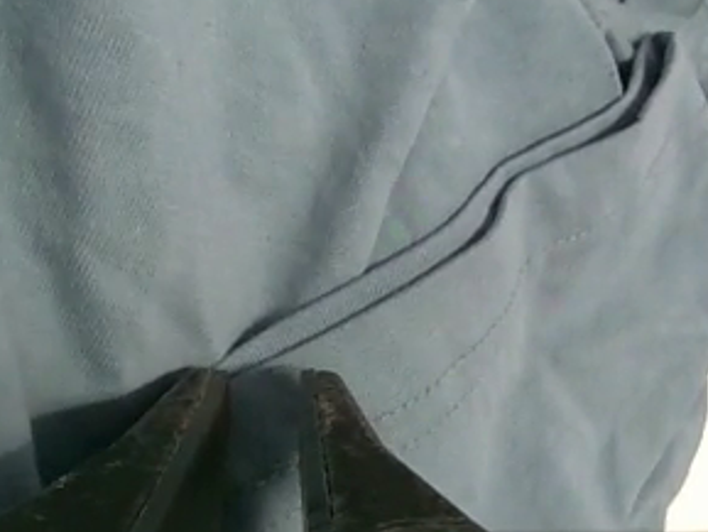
Prompt: In this picture, how far from the camera is the surface at x=510, y=50? Roughly is fine. Answer in a sentence.
Response: It's 8 inches away.

Prompt: Distance of the surface at x=327, y=8 from the lens? Roughly is fine. Answer in a sentence.
Response: It's about 6 inches away.

Prompt: Tell me the distance from the camera to the surface at x=94, y=111. Roughly is fine. Answer in a sentence.
Response: The depth is 5 inches.

Prompt: What depth does the camera see the surface at x=327, y=45 at? Roughly is fine. Tell me briefly.
Response: Roughly 6 inches.

Prompt: what depth is the surface at x=341, y=344 at
Roughly is fine. Tell me briefly.
Response: 6 inches, roughly.

